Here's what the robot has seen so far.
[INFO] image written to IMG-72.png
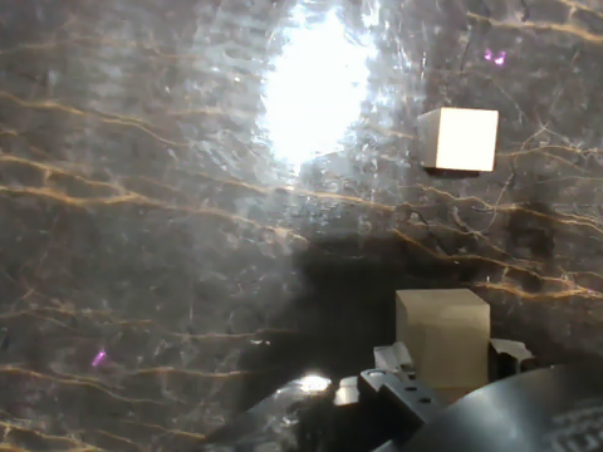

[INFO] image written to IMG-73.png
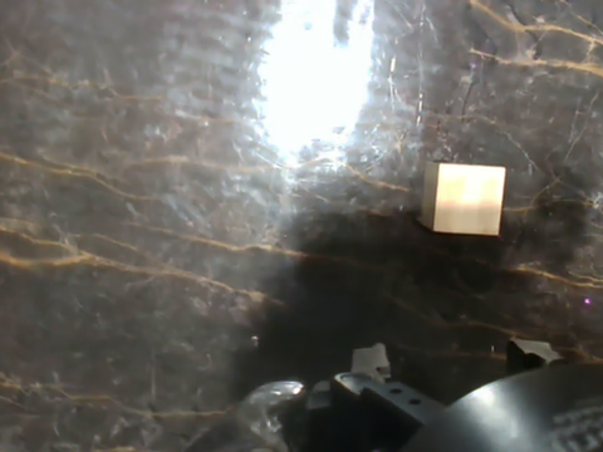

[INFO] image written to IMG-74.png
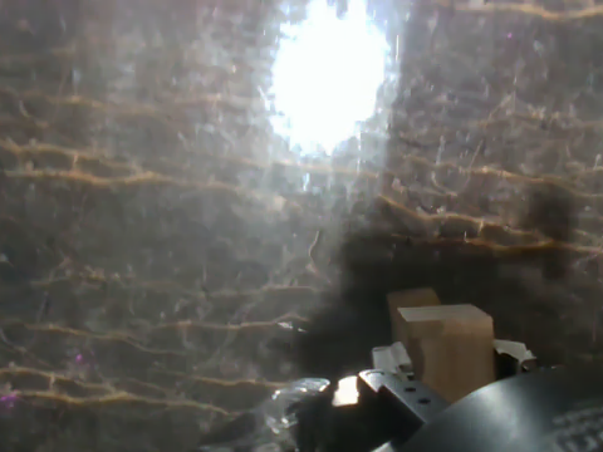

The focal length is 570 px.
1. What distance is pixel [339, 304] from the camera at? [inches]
14.1
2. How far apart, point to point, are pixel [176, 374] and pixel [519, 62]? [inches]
11.3
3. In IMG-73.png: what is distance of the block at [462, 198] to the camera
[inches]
9.5
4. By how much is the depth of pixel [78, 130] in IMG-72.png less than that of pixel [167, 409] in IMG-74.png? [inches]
2.2
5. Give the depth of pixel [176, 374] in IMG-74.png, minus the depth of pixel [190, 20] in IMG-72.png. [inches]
2.4
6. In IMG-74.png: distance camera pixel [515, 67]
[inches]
13.3
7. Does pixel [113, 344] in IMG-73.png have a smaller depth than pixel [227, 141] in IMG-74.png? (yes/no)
Yes
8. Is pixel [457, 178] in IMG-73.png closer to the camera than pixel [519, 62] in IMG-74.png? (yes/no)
Yes
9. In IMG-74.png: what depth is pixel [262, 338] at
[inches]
14.3
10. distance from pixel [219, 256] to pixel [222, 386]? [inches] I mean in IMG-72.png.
2.9
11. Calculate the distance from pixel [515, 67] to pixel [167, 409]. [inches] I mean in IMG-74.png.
12.0
